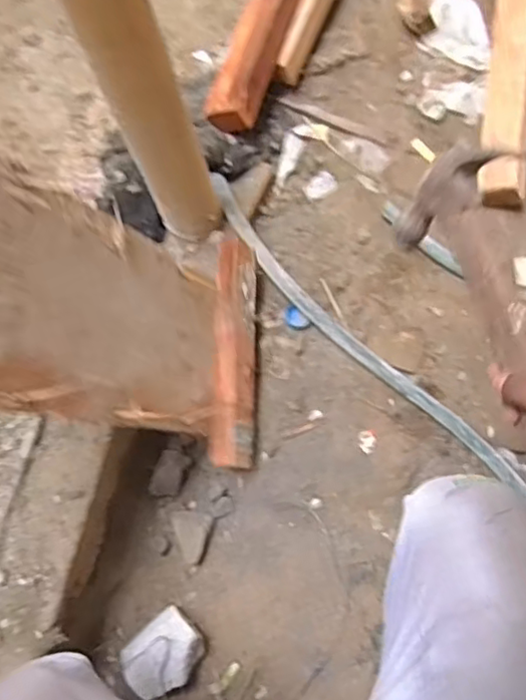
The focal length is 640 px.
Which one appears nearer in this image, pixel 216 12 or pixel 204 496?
pixel 204 496

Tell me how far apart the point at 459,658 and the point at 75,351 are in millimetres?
413

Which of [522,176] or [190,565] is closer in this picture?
[190,565]

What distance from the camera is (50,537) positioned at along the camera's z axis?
68.7 centimetres

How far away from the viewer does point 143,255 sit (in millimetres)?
681

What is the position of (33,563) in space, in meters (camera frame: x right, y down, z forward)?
(-0.245, 0.231, 0.677)

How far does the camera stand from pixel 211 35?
3.356 ft

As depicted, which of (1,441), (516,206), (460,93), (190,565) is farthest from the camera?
(460,93)

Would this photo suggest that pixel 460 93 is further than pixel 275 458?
Yes

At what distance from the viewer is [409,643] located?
0.487 meters

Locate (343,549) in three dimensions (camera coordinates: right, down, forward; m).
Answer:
(0.106, 0.261, 0.800)

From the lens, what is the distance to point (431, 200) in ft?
1.663

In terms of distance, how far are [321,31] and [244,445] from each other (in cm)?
64.1

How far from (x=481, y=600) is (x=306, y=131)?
70.6 cm

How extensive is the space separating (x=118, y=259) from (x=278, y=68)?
45.9 centimetres

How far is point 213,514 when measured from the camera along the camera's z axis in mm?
807

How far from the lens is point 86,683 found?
540 mm

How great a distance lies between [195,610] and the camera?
0.782 m

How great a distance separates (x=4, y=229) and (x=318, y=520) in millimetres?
504

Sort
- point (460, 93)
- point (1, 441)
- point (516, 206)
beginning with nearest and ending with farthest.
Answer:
point (1, 441) → point (516, 206) → point (460, 93)

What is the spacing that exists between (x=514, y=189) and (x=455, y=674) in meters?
0.654

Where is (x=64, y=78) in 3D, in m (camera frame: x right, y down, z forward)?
(-0.286, -0.390, 1.006)

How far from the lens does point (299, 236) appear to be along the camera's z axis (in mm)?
900
